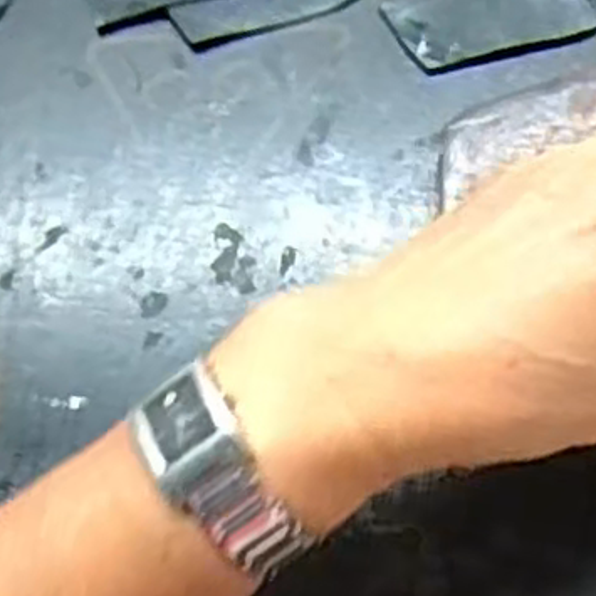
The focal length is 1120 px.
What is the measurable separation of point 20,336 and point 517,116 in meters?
0.174

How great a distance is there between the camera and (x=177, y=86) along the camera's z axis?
394 millimetres

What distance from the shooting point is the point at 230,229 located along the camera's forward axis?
37.4 centimetres

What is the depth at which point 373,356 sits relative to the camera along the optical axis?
25.1 cm

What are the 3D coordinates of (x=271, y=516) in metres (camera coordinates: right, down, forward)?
(-0.006, 0.049, 0.250)

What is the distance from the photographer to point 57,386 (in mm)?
355

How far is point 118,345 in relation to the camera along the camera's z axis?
0.359 metres

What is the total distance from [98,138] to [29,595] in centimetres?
18.0

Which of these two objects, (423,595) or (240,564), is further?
(423,595)

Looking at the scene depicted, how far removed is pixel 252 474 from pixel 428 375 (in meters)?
0.045

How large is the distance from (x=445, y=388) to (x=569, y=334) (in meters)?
0.031

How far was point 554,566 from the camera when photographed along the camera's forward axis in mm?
328

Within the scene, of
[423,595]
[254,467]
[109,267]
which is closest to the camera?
[254,467]

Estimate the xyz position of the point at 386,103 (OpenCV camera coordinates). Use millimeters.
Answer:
(31, -67, 389)

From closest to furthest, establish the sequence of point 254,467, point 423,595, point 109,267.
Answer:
point 254,467
point 423,595
point 109,267

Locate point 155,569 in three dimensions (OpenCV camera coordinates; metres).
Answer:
(-0.032, 0.061, 0.249)

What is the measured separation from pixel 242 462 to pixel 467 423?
0.052 metres

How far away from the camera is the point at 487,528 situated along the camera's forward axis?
1.092 feet

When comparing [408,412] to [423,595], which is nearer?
[408,412]

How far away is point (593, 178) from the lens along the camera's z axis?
0.264 m

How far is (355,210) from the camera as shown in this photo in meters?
0.374

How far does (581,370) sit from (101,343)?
0.165 meters

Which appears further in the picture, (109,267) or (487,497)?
(109,267)
